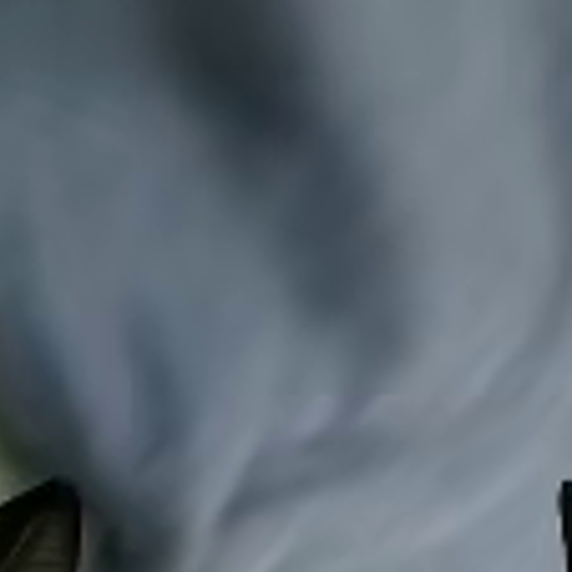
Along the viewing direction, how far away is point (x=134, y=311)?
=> about 0.181 m
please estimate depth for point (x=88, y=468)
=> about 0.186 m
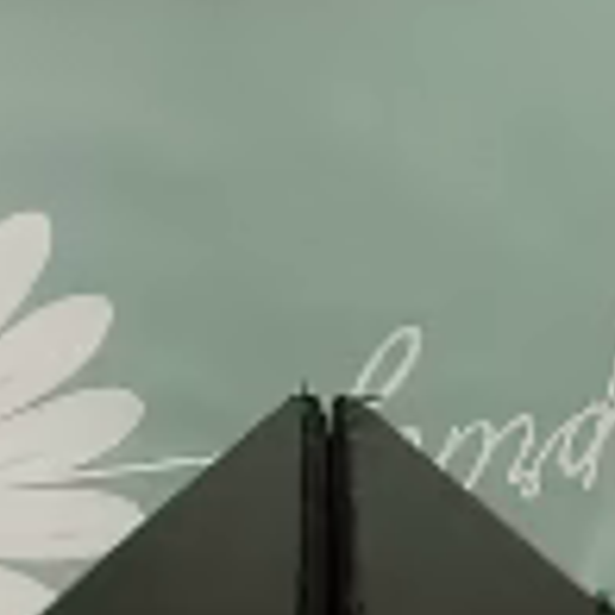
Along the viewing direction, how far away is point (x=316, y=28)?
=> about 0.296 m
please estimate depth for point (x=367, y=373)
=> about 0.311 m
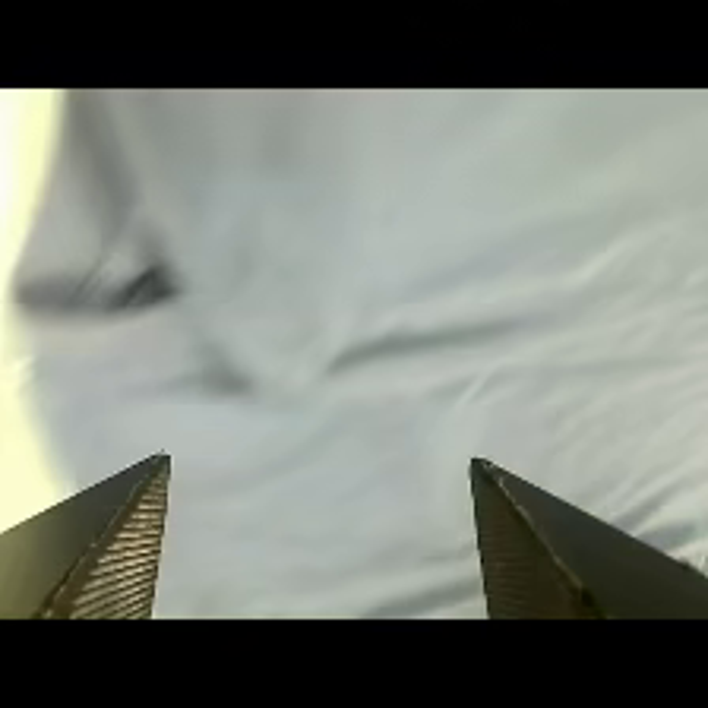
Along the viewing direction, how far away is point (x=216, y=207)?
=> about 0.203 m
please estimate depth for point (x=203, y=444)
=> about 0.254 m
